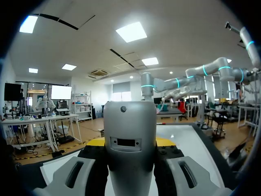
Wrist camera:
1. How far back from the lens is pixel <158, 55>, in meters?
2.75 m.
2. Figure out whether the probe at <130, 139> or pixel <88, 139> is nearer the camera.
The probe at <130, 139>.
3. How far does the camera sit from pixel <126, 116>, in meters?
0.07 m.
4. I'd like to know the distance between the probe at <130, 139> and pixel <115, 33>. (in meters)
2.31 m.
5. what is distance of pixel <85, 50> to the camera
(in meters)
2.06 m.
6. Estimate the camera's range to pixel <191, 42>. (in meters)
1.64 m.
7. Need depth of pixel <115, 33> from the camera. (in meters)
1.61 m.
